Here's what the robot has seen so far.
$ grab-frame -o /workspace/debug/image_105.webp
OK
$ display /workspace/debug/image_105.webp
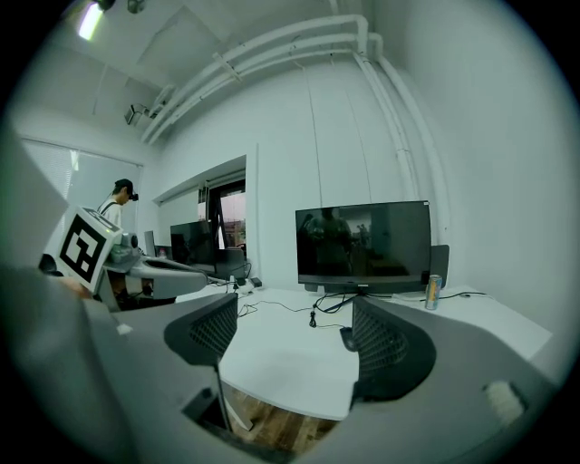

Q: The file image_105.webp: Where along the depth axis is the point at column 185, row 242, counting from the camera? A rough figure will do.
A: Approximately 940 millimetres.
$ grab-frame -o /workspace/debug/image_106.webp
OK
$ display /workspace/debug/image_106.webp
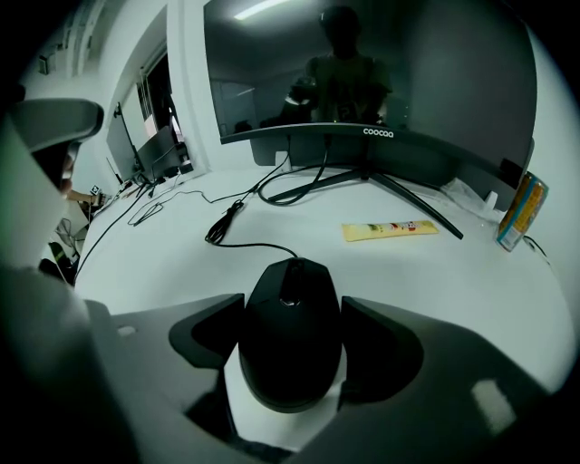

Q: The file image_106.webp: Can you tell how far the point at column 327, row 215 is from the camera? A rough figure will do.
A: Roughly 194 millimetres.
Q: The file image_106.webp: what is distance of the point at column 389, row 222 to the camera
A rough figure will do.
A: 169 millimetres.
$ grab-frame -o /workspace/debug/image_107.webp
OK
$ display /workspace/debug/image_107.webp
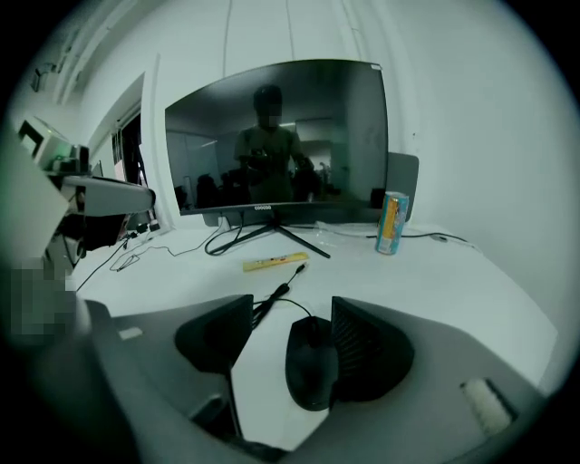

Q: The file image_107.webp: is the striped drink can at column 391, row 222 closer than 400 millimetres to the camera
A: yes
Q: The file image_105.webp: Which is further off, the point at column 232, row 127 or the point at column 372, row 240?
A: The point at column 232, row 127 is the more distant one.
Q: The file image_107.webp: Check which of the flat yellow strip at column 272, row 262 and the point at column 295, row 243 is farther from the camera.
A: I think the point at column 295, row 243.
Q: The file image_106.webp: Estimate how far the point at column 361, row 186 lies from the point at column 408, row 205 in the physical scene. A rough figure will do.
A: My estimate is 99 millimetres.
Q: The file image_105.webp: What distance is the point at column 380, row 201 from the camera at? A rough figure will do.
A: Maybe 715 millimetres.
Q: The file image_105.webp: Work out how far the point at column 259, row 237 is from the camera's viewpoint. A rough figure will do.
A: I'd say 976 millimetres.
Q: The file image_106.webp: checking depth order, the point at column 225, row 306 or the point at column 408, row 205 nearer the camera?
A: Closer: the point at column 225, row 306
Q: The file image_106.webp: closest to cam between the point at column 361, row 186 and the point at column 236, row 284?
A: That's the point at column 236, row 284.
